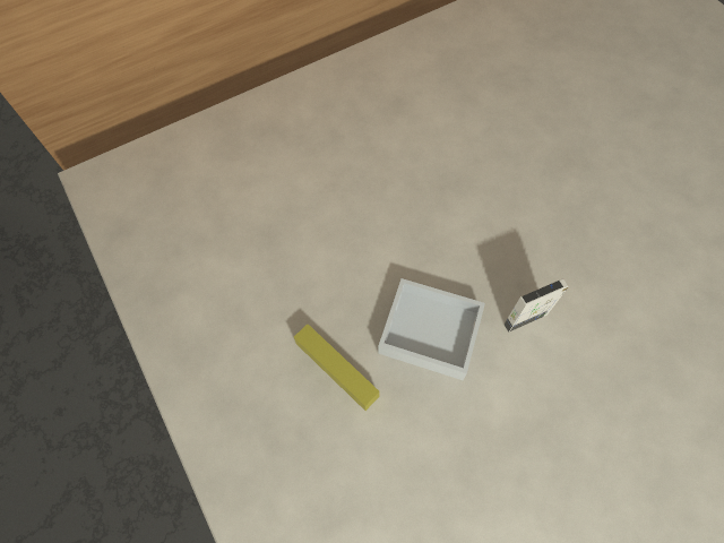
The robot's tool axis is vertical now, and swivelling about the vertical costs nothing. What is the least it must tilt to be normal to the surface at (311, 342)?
1 deg

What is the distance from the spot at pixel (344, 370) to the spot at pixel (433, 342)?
10.5 cm

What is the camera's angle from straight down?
27 deg

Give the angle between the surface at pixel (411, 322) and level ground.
0 deg

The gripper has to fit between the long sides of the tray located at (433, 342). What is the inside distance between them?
7.4 cm

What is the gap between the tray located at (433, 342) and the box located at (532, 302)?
2.8 cm

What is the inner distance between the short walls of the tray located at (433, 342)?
8.6 cm

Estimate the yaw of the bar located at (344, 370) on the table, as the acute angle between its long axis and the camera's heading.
45 deg

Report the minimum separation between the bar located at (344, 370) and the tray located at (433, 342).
3.4 cm

